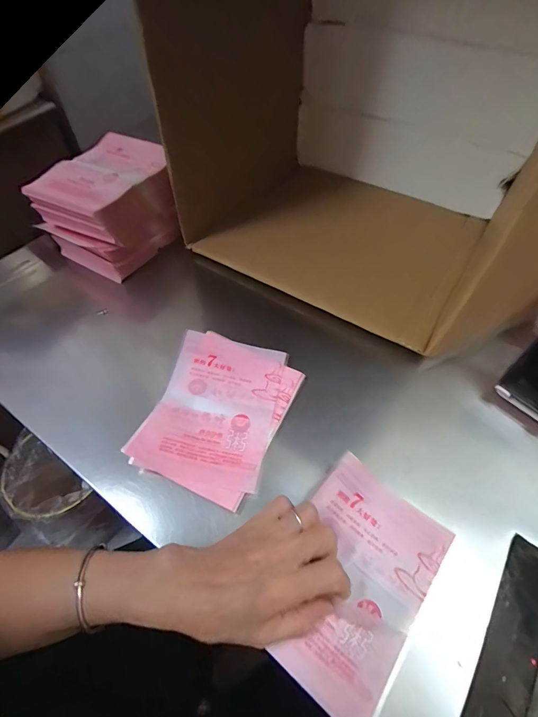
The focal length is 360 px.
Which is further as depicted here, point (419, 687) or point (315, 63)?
point (315, 63)

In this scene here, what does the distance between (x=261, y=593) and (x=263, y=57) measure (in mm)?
558

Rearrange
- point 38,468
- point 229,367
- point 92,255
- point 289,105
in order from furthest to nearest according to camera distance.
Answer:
point 38,468 → point 289,105 → point 92,255 → point 229,367

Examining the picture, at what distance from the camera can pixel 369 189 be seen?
1.721ft

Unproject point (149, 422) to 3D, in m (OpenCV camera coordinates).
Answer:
(-0.120, 0.064, 0.362)

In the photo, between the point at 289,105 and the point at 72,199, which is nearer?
the point at 72,199

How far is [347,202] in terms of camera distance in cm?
52.1

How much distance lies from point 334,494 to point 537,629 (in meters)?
0.315

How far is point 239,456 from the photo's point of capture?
35.5cm

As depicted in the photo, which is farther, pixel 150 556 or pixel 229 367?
pixel 229 367

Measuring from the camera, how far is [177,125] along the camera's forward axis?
1.145 feet

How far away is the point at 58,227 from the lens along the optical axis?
1.555 ft

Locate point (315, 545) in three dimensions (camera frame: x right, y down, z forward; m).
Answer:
(0.036, 0.145, 0.279)

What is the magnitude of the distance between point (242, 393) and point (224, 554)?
6.43 inches

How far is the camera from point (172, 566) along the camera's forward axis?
10.82 inches

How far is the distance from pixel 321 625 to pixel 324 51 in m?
0.760

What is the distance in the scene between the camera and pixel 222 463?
1.151ft

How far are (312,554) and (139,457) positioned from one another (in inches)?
6.99

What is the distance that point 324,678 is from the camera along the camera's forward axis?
0.861ft

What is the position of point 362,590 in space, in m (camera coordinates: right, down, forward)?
(0.076, 0.188, 0.293)

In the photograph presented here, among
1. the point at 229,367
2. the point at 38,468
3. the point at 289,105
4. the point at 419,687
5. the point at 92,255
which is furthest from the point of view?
the point at 38,468

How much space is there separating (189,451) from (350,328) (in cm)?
24.9

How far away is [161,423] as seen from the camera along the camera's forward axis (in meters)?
0.364
